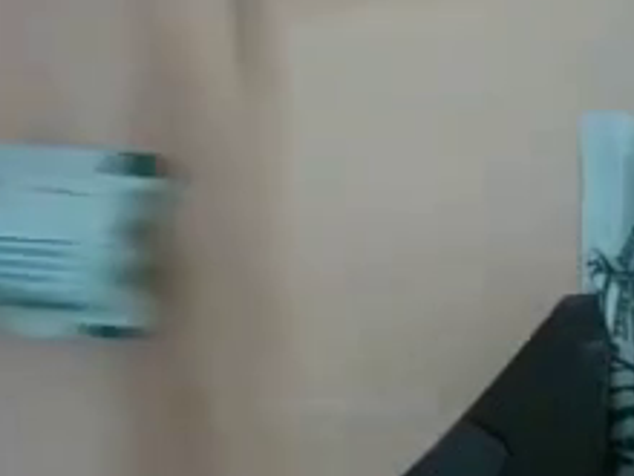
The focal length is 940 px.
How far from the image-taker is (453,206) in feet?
0.40

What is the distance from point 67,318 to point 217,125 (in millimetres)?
31

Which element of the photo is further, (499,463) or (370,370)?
(370,370)

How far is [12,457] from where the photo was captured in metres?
0.13

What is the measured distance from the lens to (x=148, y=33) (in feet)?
0.45

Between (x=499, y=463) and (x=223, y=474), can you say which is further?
(x=223, y=474)

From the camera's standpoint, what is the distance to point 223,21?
5.28 inches

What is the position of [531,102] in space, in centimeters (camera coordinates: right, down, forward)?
(2.8, -1.8, 12.1)

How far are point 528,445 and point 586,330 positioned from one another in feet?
0.09

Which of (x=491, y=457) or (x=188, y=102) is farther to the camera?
(x=188, y=102)

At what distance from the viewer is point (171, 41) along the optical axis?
0.14m

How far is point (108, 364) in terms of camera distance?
0.13m

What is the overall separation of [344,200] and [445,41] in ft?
0.08

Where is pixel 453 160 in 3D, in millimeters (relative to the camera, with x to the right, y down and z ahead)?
(18, -10, 122)

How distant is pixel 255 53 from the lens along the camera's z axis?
5.20 inches

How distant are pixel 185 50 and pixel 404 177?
0.118 ft

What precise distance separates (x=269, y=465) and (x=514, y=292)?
37 millimetres

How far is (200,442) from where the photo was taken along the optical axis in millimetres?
125

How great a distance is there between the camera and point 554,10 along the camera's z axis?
122 mm

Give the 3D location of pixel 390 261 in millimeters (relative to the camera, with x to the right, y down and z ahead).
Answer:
(10, 3, 122)
